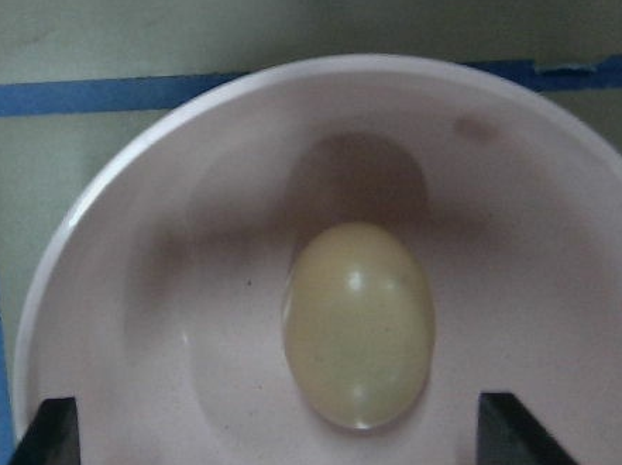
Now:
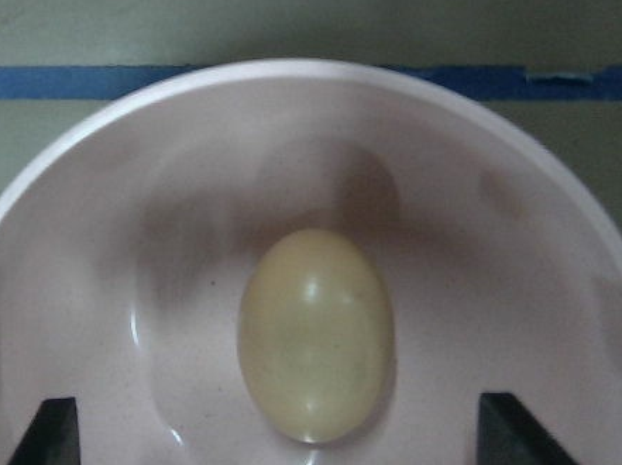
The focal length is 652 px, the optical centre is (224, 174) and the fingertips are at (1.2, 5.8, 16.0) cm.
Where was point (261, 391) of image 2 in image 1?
[306, 383]
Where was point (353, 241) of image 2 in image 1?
[389, 231]
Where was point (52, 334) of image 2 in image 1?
[104, 342]
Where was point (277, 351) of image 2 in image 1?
[322, 342]
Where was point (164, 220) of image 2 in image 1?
[202, 225]
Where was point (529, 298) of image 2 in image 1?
[567, 276]
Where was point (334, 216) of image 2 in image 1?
[369, 208]
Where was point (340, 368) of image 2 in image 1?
[386, 354]
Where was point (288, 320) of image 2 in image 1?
[332, 311]
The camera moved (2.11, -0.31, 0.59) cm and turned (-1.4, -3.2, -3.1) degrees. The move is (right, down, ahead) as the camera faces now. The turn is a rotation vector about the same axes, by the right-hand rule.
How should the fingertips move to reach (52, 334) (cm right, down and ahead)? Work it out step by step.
In image 1: (104, 342)
Lens distortion: small
With the camera's turn undone = (104, 342) rotated by (1.4, 3.2, 3.1) degrees = (134, 318)
Parallax in x = 134 - 52 = 82 px
Pixels from centre = 134 - 224 = -90 px
Depth = (focal length · move right - pixels from centre · move ahead) / parallax = (652 · 2.11 - (-90) · 0.59) / 82 = (1375.72 - (-53.1)) / 82 = 1428.82 / 82 = 17.4 cm
Right of the camera = (x - centre x) · depth / focal length = (52 - 224) · 17.4 / 652 = -4.6 cm
Down from the camera = (y - centre y) · depth / focal length = (334 - 174) · 17.4 / 652 = 4.3 cm
Offset = (right, down, depth) - fingertips = (-4.6, 4.3, 17.4) - (1.2, 5.8, 16.0) = (-5.8, -1.5, 1.4) cm
Between the fingers? no
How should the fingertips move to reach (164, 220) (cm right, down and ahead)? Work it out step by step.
In image 1: (202, 225)
Lens distortion: small
With the camera's turn undone = (202, 225) rotated by (1.4, 3.2, 3.1) degrees = (236, 209)
Parallax in x = 236 - 164 = 72 px
Pixels from centre = 236 - 224 = 12 px
Depth = (focal length · move right - pixels from centre · move ahead) / parallax = (652 · 2.11 - 12 · 0.59) / 72 = (1375.72 - 7.08) / 72 = 1368.64 / 72 = 19.0 cm
Right of the camera = (x - centre x) · depth / focal length = (164 - 224) · 19.0 / 652 = -1.7 cm
Down from the camera = (y - centre y) · depth / focal length = (220 - 174) · 19.0 / 652 = 1.3 cm
Offset = (right, down, depth) - fingertips = (-1.7, 1.3, 19.0) - (1.2, 5.8, 16.0) = (-2.9, -4.5, 3.0) cm
Between the fingers? no
